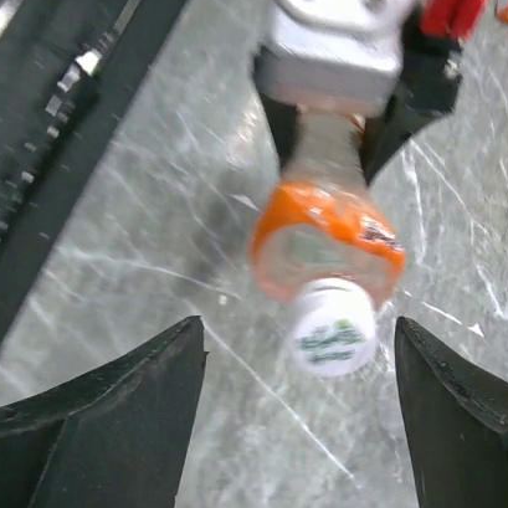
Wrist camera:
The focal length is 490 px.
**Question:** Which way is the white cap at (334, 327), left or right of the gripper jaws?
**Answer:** right

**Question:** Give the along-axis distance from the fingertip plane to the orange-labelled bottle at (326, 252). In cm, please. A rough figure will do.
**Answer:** 4 cm

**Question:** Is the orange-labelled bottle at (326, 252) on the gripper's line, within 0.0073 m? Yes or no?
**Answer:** no

